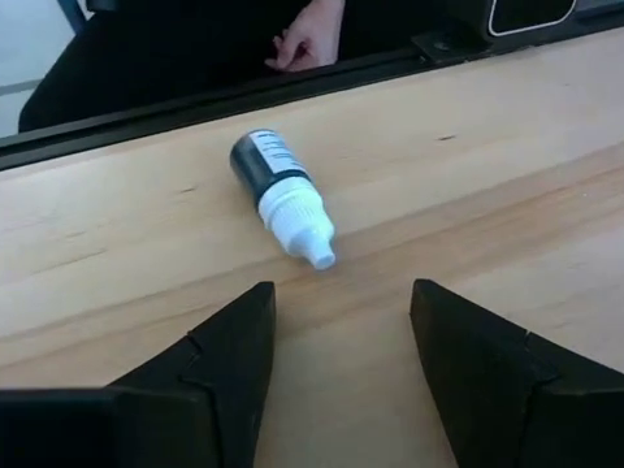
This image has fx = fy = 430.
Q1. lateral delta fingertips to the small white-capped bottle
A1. Left by 2.2 cm.

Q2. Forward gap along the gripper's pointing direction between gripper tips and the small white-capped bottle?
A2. 1.5 cm.

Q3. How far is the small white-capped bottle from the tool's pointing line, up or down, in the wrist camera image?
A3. Up by 3.1 cm.

